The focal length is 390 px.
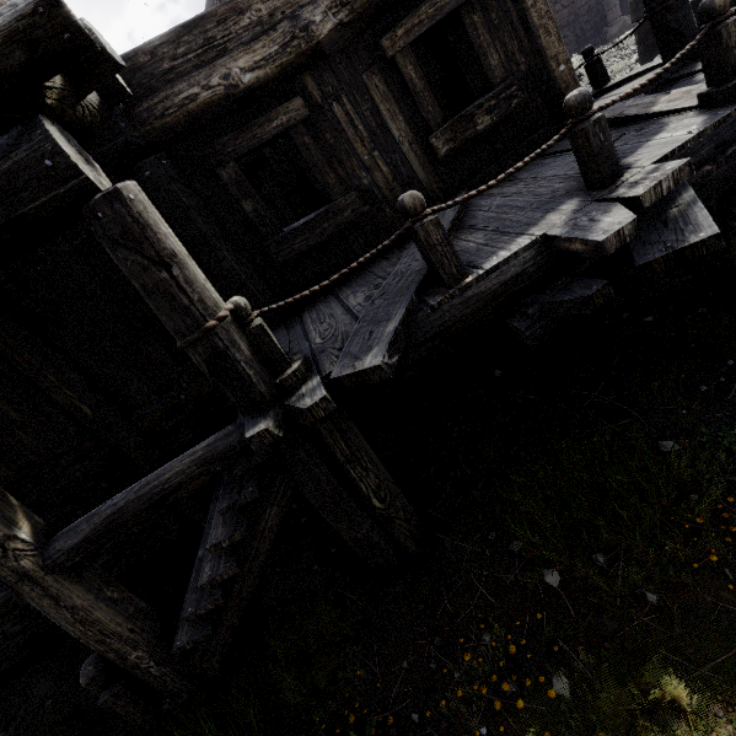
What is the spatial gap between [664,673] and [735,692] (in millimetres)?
313

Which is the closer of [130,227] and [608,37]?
[130,227]

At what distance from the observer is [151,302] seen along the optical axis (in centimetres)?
281

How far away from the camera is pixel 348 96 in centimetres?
465

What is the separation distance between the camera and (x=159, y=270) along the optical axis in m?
2.69

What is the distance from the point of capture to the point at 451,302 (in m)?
3.16

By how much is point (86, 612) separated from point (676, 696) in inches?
166

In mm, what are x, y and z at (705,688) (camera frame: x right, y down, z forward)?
(1924, 1826, 2169)

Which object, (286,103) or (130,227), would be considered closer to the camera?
(130,227)

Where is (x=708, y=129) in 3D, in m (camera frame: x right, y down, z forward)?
(2.77, -1.93, 3.21)

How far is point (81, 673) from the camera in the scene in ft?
11.7

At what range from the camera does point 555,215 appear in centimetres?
329

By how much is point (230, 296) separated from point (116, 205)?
2.33 metres

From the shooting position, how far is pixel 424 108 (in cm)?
479

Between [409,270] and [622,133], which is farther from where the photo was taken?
[622,133]

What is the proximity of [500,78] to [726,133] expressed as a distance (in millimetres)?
2638

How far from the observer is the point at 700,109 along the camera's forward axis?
3578 mm

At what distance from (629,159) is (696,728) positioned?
4072 millimetres

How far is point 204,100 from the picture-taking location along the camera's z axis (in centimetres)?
428

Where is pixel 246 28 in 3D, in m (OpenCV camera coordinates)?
(-1.27, -3.55, 4.23)

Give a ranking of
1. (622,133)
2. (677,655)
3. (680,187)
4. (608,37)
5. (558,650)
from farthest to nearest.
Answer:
(608,37), (622,133), (680,187), (558,650), (677,655)

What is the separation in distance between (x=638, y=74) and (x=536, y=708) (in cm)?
862

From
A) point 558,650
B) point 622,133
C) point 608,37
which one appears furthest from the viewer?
point 608,37
